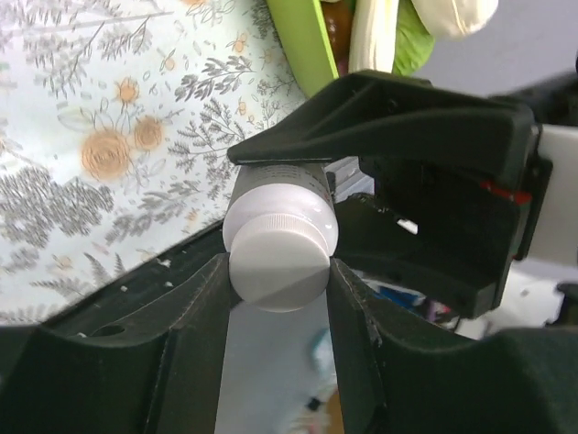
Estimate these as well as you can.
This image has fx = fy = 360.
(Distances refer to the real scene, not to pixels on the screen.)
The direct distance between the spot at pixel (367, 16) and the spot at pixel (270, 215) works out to 31 centimetres.
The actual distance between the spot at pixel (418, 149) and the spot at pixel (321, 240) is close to 5 centimetres.
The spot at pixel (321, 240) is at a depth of 14 centimetres.
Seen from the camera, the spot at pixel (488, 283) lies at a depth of 16 centimetres.
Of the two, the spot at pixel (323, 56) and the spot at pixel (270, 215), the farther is the spot at pixel (323, 56).
